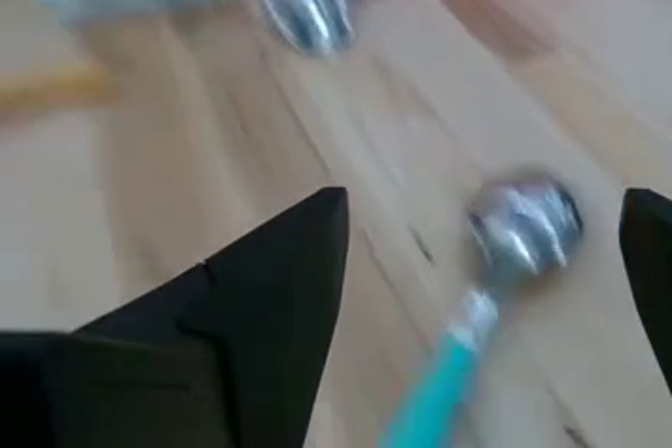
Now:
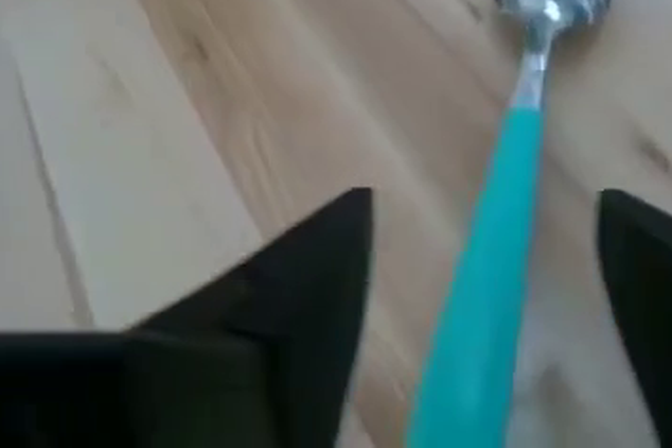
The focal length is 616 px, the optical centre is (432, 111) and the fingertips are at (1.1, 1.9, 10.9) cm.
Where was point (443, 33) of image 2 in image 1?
[392, 272]
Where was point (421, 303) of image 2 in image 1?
out of view
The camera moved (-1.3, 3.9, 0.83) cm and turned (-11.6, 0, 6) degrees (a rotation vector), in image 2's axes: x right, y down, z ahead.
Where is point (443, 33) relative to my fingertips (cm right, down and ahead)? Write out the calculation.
Same point in image 1: (392, 272)
Lens distortion: small
Corrected for the turn = (392, 272) rotated by (11.6, 0, -6) degrees = (403, 147)
Parallax in y = 147 - 33 = 114 px
Pixels from centre = 147 - 111 = 36 px
Depth = (focal length * move down - pixels from centre * move ahead) / parallax = (616 * 3.9 - 36 * 0.83) / 114 = (2402.4 - 29.88) / 114 = 2372.52 / 114 = 20.8 cm
Right of the camera = (x - centre x) * depth / focal length = (443 - 432) * 20.8 / 616 = 0.4 cm
Down from the camera = (y - centre y) * depth / focal length = (33 - 111) * 20.8 / 616 = -2.6 cm
Offset = (right, down, depth) - fingertips = (0.4, -2.6, 20.8) - (1.1, 1.9, 10.9) = (-0.7, -4.5, 9.9) cm
Would closing now pinch that exact spot? no
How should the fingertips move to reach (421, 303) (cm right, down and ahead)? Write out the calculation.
Same point in image 1: out of view, so can't triangulate
Depth by eye ≈ 14.8 cm
Right of the camera = (x - centre x) * depth / focal length = (421 - 432) * 14.8 / 616 = -0.3 cm
Down from the camera = (y - centre y) * depth / focal length = (303 - 111) * 14.8 / 616 = 4.6 cm
Offset = (right, down, depth) - fingertips = (-0.3, 4.6, 14.8) - (1.1, 1.9, 10.9) = (-1.4, 2.7, 3.9) cm
Would closing now pinch that exact spot? no
